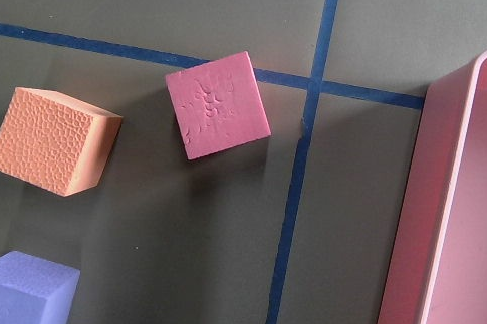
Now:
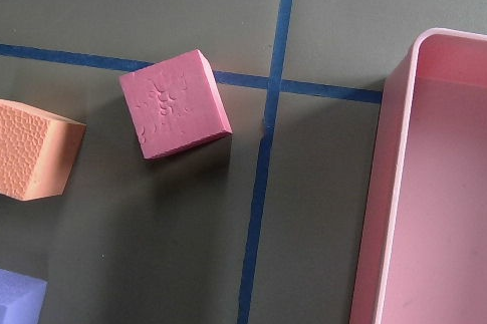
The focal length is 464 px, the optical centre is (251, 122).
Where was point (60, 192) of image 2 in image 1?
[95, 183]
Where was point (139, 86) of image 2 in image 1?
[185, 87]
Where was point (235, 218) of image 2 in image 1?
[269, 217]
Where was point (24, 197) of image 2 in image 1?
[66, 192]
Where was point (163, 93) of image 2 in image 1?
[209, 95]
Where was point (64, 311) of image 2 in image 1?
[97, 300]
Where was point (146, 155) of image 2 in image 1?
[190, 157]
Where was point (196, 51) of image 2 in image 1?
[244, 53]
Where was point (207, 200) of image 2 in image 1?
[242, 198]
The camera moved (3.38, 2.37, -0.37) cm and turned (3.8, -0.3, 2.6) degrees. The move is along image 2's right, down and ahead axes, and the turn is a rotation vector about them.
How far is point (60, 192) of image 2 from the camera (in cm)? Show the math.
Same point in image 1: (95, 183)
Lens distortion: small
Without the rotation = (95, 183) rotated by (-3.8, 0.3, -2.6) degrees = (100, 222)
Disparity in x = 100 - 60 = 40 px
Pixels from centre = 100 - 251 = -151 px
Depth = (focal length * move right - pixels from centre * move ahead) / disparity = (464 * 3.38 - (-151) * (-0.37)) / 40 = (1568.32 - 55.87) / 40 = 1512.45 / 40 = 37.8 cm
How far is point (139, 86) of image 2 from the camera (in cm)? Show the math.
Same point in image 1: (185, 87)
Lens distortion: small
Without the rotation = (185, 87) rotated by (-3.8, 0.3, -2.6) degrees = (187, 121)
Disparity in x = 187 - 139 = 48 px
Pixels from centre = 187 - 251 = -64 px
Depth = (focal length * move right - pixels from centre * move ahead) / disparity = (464 * 3.38 - (-64) * (-0.37)) / 48 = (1568.32 - 23.68) / 48 = 1544.64 / 48 = 32.2 cm
